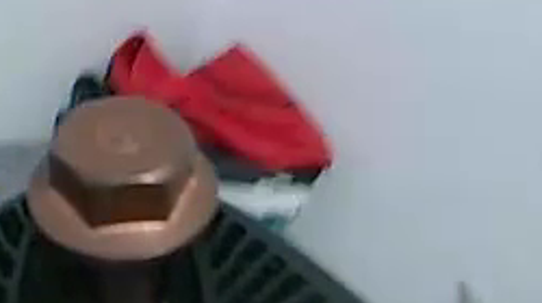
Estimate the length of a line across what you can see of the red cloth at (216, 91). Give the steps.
Physical span ≈ 19.3 cm
Edge pixels: (127, 39), (329, 157)
Apparent span = √((329 − 127)² + (157 − 39)²) = 234 px
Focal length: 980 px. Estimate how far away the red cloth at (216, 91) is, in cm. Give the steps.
Depth = focal length × physical span ÷ apparent span = 980 × 19.3 ÷ 234 = 80.8 cm
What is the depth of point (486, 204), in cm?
72.7
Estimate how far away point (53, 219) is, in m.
0.12
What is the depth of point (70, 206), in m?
0.12
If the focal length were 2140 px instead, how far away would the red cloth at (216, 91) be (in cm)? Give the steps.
Depth = focal length × physical span ÷ apparent span = 2140 × 19.3 ÷ 234 = 176.5 cm
